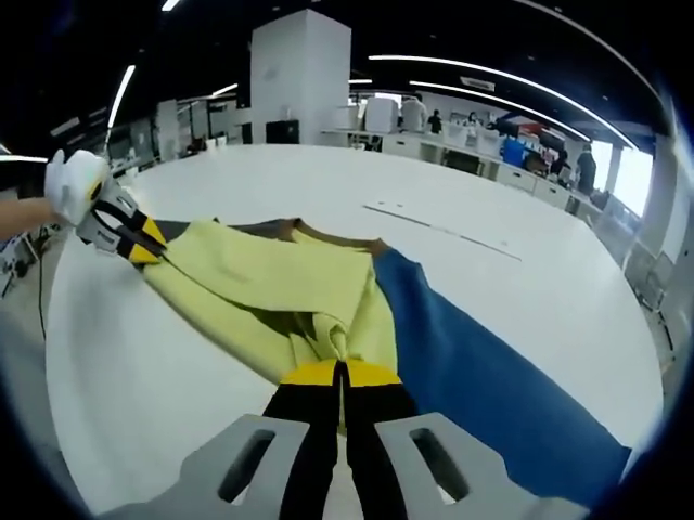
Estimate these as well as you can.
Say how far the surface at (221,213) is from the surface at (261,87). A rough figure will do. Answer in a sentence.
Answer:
Going straight from the surface at (221,213) to the surface at (261,87) covers 3.15 m.
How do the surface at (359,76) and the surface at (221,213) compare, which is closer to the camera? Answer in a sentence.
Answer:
Looking at the surface at (359,76) and the surface at (221,213), the camera sits closer to the surface at (221,213).
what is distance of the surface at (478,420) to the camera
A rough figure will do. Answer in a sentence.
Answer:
The distance from the camera to the surface at (478,420) is 0.11 m.
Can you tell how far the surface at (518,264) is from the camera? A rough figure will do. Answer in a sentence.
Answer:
The picture puts the surface at (518,264) at a depth of 0.27 m.
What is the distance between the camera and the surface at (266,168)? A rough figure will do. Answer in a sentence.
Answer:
The depth of the surface at (266,168) is 0.64 m.
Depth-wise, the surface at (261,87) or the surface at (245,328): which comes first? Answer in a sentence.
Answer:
Between the surface at (261,87) and the surface at (245,328), the lens is nearest to the surface at (245,328).
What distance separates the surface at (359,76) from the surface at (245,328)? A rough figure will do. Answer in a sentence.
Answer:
The actual distance between the surface at (359,76) and the surface at (245,328) is close to 7.04 m.
